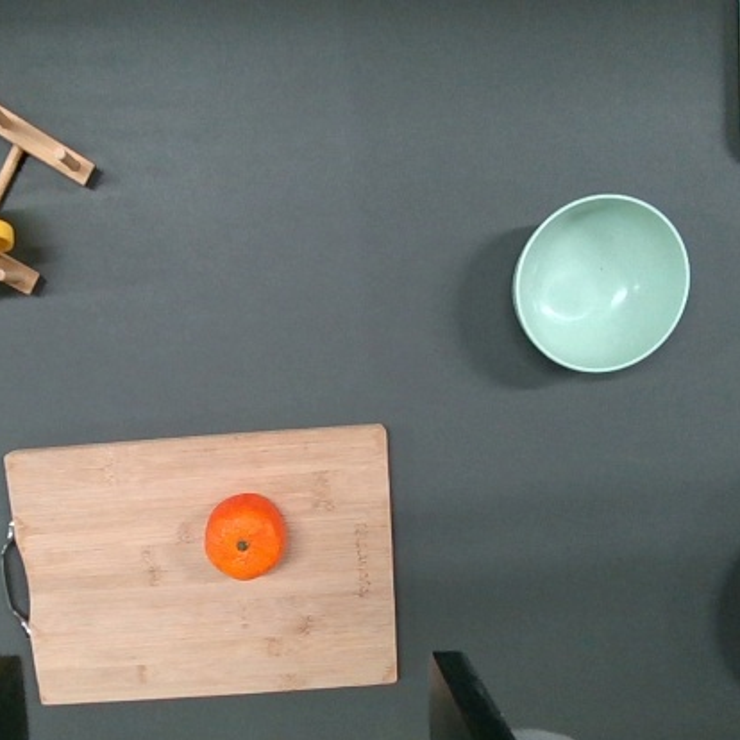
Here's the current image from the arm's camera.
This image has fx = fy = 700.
With a close-up lens at one fixed working distance, which of the orange near (x=245, y=531) or the wooden cutting board near (x=134, y=617) would take more scanning to image completely?
The wooden cutting board.
A slot cut to match the width of the wooden cutting board near (x=134, y=617) is used for the orange near (x=245, y=531). Is the slot too narrow or too wide for it?
Too wide.
A person stands in front of the camera, facing it. Which of their hands, left or right, is nearer to the orange near (x=245, y=531)?
Right.
Dragging the orange near (x=245, y=531) to the left in the image: toward the centre or away from the centre?
Away from the centre.
